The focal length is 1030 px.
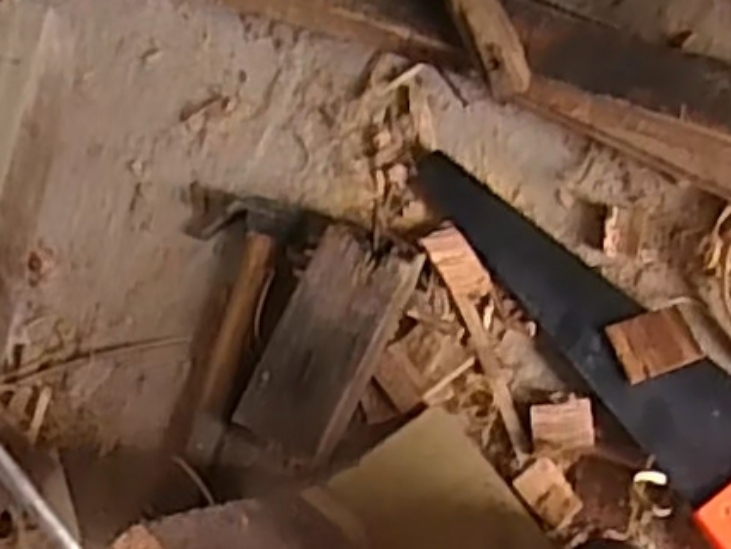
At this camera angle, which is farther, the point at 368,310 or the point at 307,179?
the point at 307,179

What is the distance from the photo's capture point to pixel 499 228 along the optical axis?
753mm

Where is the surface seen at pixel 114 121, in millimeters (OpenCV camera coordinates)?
(-190, -116, 789)

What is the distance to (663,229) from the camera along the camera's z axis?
2.463 feet

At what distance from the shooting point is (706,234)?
0.747 m

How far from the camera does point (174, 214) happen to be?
0.765 metres

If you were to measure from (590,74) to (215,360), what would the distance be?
0.321 m

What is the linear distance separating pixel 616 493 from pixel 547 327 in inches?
4.74

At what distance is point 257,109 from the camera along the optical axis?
792 millimetres

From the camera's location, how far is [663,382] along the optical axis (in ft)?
2.306

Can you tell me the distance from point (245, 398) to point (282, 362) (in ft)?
0.113

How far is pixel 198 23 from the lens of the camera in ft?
2.681

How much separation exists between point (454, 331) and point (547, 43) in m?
0.208

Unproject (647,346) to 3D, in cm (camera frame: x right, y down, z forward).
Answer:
(19.4, 5.0, 70.7)

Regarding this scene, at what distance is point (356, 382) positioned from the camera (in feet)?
2.301

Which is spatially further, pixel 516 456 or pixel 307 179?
pixel 307 179

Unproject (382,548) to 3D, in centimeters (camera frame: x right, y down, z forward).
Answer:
(1.1, 17.7, 67.1)

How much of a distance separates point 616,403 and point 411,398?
0.456 feet

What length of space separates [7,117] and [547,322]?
15.84 inches

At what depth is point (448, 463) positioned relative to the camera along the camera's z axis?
2.242 ft
